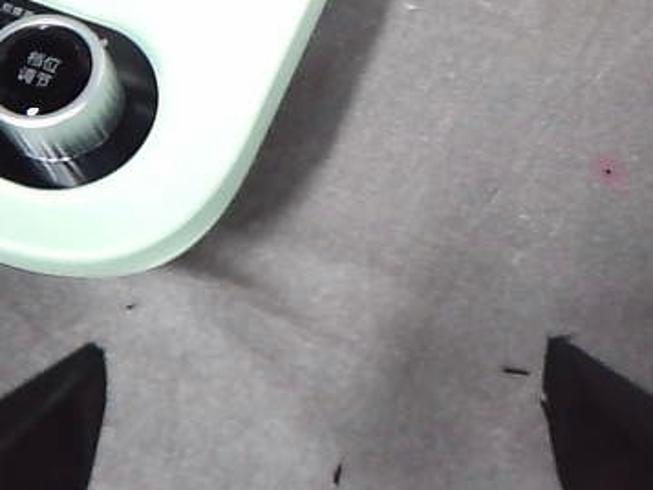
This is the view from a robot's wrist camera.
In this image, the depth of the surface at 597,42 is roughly 0.293 m.
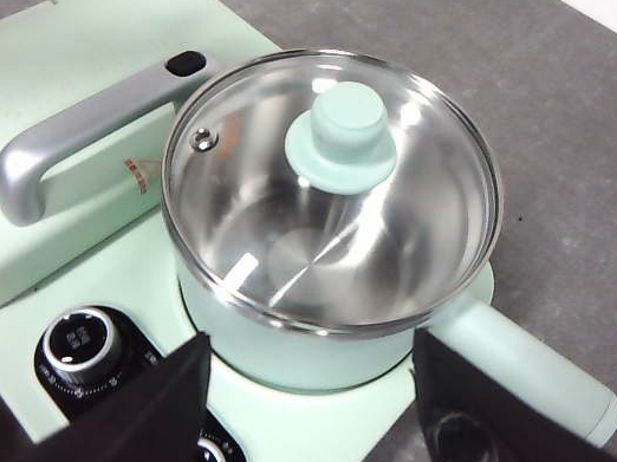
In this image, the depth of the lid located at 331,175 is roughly 0.221 m.
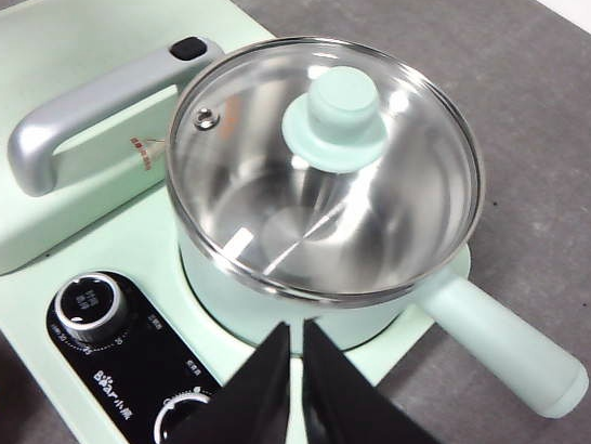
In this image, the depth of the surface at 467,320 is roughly 0.240 m.
